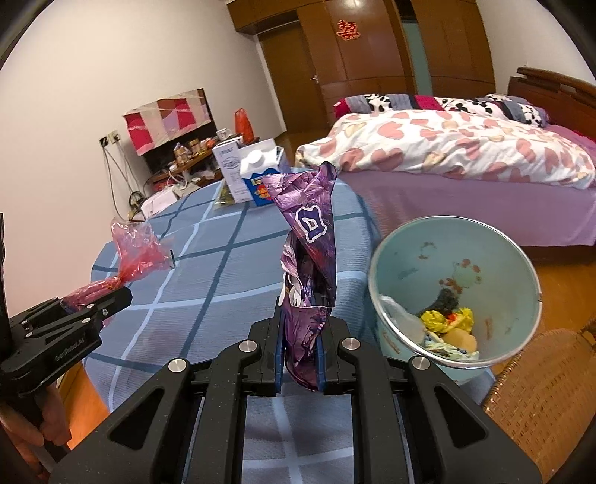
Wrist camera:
Who is nearer to the camera, point [241, 58] or point [141, 160]? Answer: Point [141, 160].
how far away is point [218, 193] from the camera in this shot
Roughly is fine. Answer: The depth is 0.5 m.
Find the depth of point [255, 103]. Roughly is fine. Answer: The camera is 3.0 m from point [255, 103].
What is the distance between the camera and point [414, 64]? Roughly is fine. Answer: Approximately 2.0 m.
